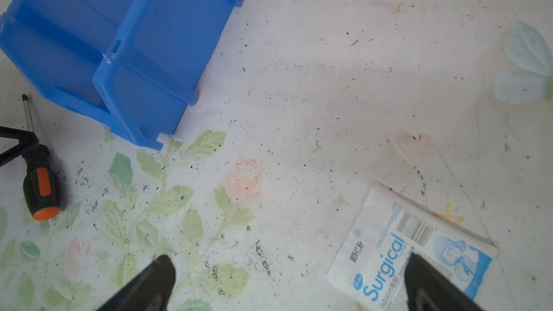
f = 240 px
side shift to align with the bin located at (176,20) = 10.8 centimeters to the left
the bin approach depth from the fingertips = 19.5 centimeters
